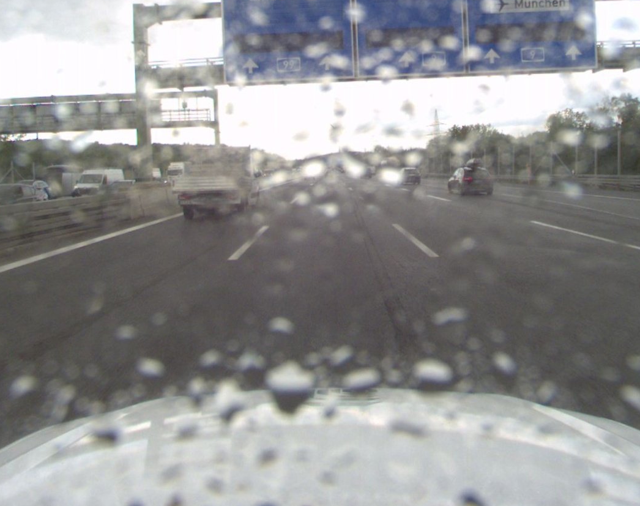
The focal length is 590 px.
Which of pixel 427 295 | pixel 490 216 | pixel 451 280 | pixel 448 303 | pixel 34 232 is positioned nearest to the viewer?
pixel 448 303

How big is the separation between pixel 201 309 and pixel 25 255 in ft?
21.4

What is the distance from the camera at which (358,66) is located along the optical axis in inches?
1030

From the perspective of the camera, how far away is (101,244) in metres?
13.2

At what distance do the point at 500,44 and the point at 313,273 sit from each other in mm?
21218

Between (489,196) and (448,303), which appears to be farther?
(489,196)

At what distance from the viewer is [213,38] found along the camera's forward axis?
25870 mm

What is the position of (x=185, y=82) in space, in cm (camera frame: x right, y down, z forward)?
(-629, -780, 2671)

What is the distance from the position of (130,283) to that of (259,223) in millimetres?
9663

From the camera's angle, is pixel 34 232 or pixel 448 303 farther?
pixel 34 232

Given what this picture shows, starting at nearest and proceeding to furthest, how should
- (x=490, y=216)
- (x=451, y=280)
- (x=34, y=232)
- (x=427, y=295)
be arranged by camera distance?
(x=427, y=295), (x=451, y=280), (x=34, y=232), (x=490, y=216)

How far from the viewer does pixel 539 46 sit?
85.0 feet

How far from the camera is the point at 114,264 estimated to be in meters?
10.1

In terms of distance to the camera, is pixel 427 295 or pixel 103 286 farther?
pixel 103 286

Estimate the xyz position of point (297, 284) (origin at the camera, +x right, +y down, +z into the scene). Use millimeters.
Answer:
(-307, 384, 8106)

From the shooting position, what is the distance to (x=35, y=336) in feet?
19.2

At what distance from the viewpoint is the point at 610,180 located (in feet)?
126

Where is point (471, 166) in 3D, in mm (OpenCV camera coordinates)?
(8257, -4763, 32114)

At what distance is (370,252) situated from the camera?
10930 millimetres

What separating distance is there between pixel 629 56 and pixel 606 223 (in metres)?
16.3

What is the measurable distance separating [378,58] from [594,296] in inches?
834

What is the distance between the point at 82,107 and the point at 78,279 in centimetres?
4407

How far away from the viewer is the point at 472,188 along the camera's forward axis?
30.8 meters
